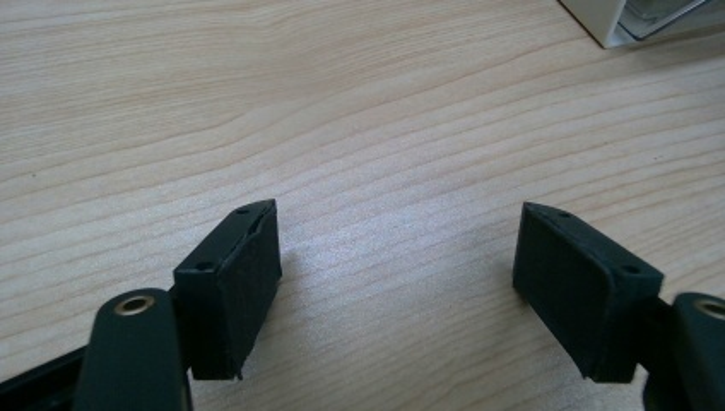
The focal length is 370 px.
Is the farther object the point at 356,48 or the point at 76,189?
the point at 356,48

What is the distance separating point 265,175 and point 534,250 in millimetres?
84

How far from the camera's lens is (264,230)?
3.27 inches

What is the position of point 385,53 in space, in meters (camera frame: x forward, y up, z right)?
(0.153, 0.063, 0.009)

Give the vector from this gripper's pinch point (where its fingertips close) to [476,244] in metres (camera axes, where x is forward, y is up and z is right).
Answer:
(-0.002, -0.004, 0.025)

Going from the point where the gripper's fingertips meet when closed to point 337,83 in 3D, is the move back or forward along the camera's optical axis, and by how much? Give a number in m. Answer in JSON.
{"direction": "forward", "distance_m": 0.031}

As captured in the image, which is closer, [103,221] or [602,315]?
[602,315]

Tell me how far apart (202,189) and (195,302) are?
2.47 inches

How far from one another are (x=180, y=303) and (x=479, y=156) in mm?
101

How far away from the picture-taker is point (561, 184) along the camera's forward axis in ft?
0.401

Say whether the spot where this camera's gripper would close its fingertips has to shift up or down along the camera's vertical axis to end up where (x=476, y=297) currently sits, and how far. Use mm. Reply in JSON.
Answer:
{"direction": "down", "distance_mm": 18}

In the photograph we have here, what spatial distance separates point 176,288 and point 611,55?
0.591 feet

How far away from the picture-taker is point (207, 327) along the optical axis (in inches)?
2.65

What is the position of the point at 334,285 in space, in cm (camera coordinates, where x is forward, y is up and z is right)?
(10.5, -2.2, -0.8)

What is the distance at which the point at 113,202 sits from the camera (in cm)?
11.7

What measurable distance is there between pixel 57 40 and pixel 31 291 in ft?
0.370

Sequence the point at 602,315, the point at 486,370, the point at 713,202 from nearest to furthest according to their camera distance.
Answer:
the point at 602,315, the point at 486,370, the point at 713,202

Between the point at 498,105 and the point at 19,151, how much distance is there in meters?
0.171

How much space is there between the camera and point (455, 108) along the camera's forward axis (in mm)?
138

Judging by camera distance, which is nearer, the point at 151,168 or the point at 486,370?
the point at 486,370

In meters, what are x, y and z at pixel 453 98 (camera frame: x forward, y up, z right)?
(0.141, 0.041, 0.035)

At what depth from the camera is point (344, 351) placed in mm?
96

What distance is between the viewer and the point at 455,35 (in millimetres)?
159

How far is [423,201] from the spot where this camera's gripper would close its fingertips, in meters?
0.014

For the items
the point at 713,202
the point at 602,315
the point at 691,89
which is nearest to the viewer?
the point at 602,315

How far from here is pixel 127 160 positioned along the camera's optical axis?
0.125 meters

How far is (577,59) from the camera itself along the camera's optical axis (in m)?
0.153
